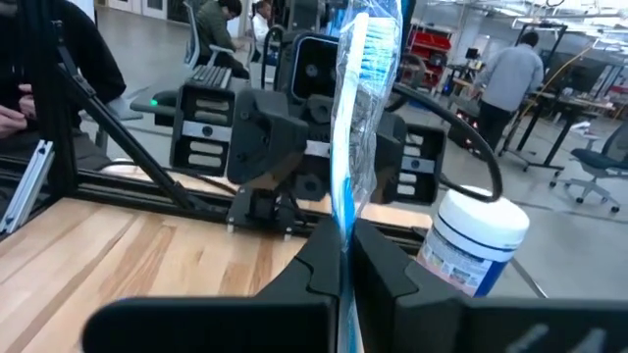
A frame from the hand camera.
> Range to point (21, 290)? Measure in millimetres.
398 mm
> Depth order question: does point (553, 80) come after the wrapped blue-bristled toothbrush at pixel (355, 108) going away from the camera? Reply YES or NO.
YES
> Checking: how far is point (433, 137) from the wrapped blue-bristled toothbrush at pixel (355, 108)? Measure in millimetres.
142 mm
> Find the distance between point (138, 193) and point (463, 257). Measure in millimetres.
574 mm
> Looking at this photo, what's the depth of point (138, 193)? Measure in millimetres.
613 mm
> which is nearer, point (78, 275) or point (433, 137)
Point (433, 137)
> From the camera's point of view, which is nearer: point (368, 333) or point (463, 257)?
Point (368, 333)
